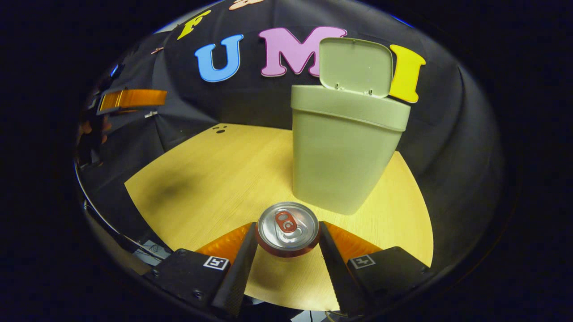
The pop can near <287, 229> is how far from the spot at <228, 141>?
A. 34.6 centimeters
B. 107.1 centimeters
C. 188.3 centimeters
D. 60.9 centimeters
D
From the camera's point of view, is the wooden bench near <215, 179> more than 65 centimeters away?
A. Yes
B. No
B
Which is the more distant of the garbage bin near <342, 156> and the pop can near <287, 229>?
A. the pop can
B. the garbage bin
B
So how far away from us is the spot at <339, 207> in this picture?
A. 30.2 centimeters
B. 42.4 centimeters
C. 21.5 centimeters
A
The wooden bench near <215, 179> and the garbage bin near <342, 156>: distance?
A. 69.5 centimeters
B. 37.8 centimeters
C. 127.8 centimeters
B
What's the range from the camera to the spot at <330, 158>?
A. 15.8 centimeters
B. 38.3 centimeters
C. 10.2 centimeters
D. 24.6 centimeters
D
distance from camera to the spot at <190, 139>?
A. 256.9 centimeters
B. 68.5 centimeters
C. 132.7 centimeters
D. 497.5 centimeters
B
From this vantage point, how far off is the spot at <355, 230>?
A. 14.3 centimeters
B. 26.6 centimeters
B
